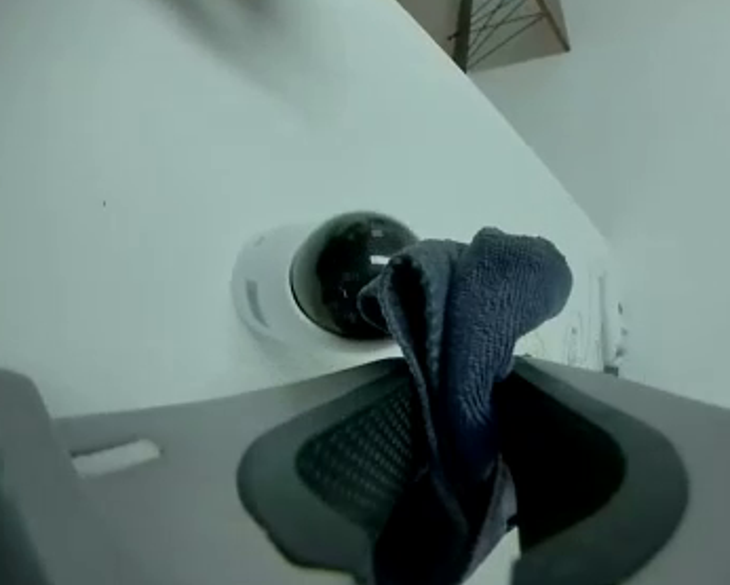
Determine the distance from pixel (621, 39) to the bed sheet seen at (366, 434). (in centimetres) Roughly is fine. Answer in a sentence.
I can't find the bed sheet in this picture.
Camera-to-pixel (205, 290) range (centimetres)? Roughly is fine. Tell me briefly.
Close to 20 cm.
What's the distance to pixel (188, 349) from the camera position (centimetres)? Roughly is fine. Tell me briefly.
Roughly 19 cm from the viewpoint.
